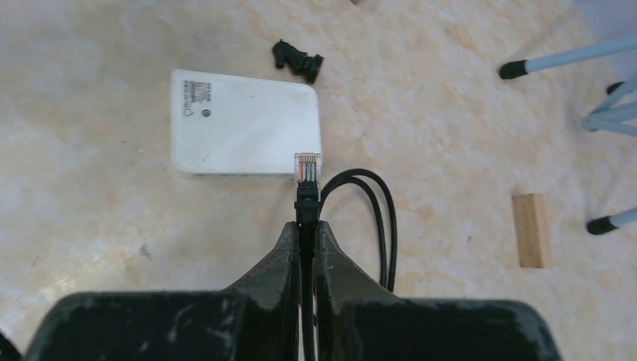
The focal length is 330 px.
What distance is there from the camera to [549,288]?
13.75 inches

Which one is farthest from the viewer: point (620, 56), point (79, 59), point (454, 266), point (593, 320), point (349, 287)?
point (620, 56)

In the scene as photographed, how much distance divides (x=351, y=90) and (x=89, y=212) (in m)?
0.22

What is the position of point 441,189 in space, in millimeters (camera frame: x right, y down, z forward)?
(118, 6, 312)

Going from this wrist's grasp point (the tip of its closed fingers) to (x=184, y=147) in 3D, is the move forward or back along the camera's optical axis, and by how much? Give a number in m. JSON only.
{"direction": "forward", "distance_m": 0.057}

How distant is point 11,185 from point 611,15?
0.72 m

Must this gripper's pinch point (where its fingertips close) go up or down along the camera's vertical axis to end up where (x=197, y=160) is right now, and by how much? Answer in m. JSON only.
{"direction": "up", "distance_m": 0.035}

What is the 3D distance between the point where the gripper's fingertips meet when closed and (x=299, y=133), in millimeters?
106

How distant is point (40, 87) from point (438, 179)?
0.32 metres

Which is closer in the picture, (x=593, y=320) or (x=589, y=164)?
(x=593, y=320)

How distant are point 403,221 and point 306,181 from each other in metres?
0.17

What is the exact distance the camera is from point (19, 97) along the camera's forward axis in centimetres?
19.5

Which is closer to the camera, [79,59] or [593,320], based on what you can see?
[79,59]

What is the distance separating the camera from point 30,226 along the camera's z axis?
0.19 meters

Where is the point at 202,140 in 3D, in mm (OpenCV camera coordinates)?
(-76, -28, 211)

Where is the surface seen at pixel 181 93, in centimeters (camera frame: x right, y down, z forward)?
(-9.0, -5.8, 21.1)

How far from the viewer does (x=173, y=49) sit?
23.6cm

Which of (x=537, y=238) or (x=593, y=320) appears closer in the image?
(x=537, y=238)

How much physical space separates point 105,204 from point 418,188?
248 millimetres

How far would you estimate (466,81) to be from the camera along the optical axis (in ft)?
1.15

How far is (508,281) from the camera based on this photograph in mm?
327

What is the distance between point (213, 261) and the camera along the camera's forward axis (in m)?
0.22

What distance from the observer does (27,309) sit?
181 mm

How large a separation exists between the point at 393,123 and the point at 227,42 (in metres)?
0.16

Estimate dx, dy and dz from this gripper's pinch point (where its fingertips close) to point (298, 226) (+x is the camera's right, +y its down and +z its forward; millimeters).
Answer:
(-4, -3, -16)

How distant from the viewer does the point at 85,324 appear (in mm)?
32

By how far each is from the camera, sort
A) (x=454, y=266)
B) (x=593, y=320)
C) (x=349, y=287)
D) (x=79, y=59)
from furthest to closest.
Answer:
(x=593, y=320), (x=454, y=266), (x=79, y=59), (x=349, y=287)
